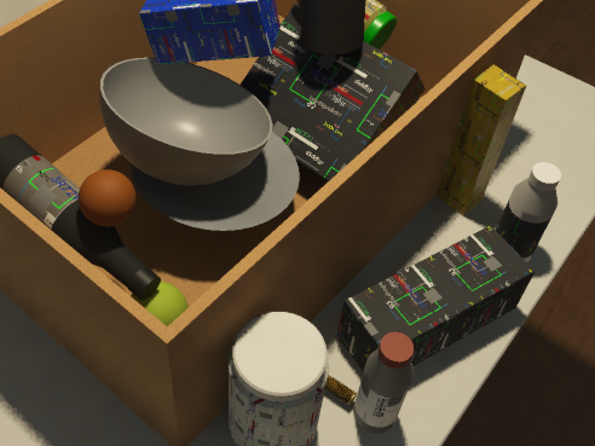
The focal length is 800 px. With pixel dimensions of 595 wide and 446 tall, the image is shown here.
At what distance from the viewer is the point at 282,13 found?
1208 millimetres

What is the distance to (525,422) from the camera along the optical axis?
5.887 feet

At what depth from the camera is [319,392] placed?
27.61 inches

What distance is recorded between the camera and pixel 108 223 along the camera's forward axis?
30.53 inches

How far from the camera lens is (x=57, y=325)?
81.0 centimetres

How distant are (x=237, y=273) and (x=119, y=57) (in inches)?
17.85

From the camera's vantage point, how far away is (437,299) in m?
0.831

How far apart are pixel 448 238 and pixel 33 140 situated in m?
0.515

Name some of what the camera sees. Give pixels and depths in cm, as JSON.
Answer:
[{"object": "box", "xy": [479, 138], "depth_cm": 90.3}, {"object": "mug", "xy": [331, 9], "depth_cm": 88.6}, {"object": "bowl", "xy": [182, 120], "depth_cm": 96.0}]

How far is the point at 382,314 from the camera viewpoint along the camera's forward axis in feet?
2.673

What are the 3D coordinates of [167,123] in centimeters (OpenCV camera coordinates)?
(-15.6, -11.9, 95.3)

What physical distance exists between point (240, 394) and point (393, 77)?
0.434 metres

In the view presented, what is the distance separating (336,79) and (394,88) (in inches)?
2.86

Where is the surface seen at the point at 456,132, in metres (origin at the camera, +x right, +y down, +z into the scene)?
(0.181, -0.104, 0.925)

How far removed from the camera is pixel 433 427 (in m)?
0.824
